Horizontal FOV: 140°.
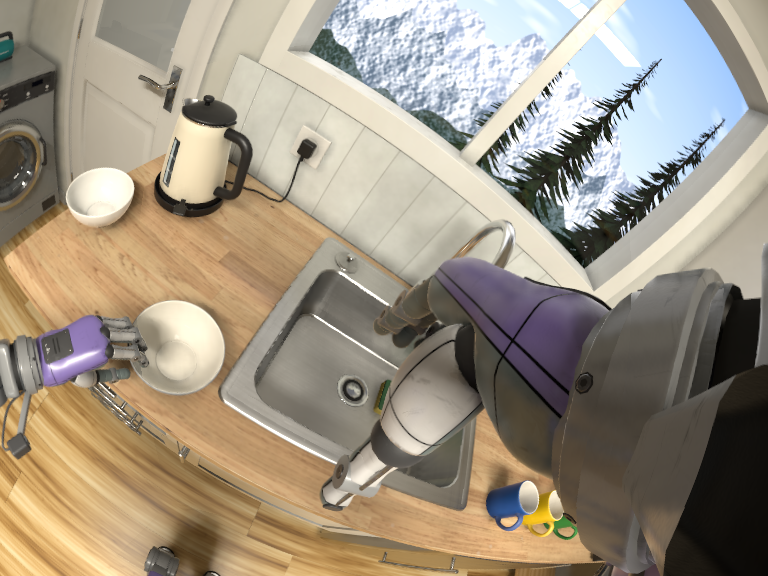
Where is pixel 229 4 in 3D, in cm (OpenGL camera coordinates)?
(-37.5, 68.8, -47.7)

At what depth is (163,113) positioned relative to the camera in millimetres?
711

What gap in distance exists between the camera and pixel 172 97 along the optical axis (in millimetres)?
669

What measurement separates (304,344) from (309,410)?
174mm

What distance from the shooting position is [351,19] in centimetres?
165.3

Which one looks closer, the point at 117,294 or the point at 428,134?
the point at 117,294

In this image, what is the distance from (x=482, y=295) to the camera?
0.300 ft

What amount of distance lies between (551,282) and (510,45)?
5.983 ft

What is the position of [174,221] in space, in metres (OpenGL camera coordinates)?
(-0.444, 0.141, -0.556)

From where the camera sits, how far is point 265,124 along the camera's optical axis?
2.223 ft

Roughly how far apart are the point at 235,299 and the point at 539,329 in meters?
0.58

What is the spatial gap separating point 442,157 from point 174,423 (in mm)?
707

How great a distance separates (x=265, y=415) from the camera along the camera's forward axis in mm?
454

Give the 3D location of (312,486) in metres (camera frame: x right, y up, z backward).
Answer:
(-0.113, -0.315, -0.423)

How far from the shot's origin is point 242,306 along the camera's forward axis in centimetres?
54.9

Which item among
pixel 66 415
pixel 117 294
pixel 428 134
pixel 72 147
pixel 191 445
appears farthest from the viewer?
pixel 72 147

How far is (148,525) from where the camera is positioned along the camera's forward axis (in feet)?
2.29

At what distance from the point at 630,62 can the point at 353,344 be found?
8.300ft

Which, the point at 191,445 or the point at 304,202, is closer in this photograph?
the point at 191,445

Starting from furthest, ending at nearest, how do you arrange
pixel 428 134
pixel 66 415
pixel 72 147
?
pixel 72 147
pixel 66 415
pixel 428 134

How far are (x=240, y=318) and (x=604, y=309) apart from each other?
567 millimetres

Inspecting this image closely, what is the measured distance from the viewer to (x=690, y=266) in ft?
1.91
